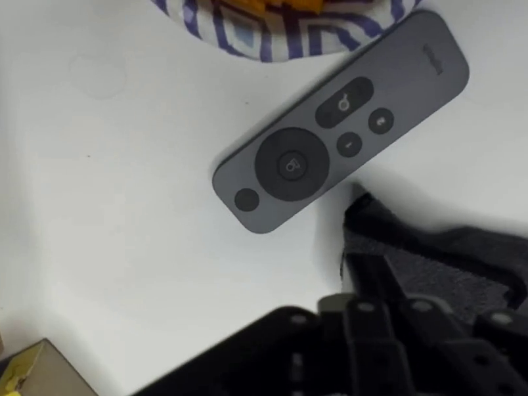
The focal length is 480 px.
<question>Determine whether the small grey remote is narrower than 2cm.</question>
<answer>No.</answer>
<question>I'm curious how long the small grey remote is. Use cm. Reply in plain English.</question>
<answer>14.1cm.</answer>
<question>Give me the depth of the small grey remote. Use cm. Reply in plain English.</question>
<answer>24.1cm.</answer>
